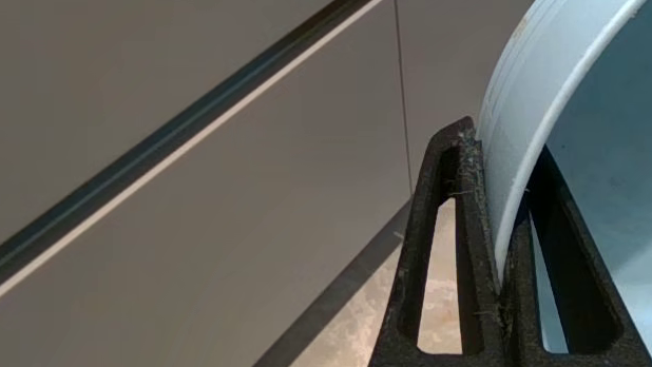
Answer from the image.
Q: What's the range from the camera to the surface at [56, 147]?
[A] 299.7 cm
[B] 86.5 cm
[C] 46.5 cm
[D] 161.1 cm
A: C
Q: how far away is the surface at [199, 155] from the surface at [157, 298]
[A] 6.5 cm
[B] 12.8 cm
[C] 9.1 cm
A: B
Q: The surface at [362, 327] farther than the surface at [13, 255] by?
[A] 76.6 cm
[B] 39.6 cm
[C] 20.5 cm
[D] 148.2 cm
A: B
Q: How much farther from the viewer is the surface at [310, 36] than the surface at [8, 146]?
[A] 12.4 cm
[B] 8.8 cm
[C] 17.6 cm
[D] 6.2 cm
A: C
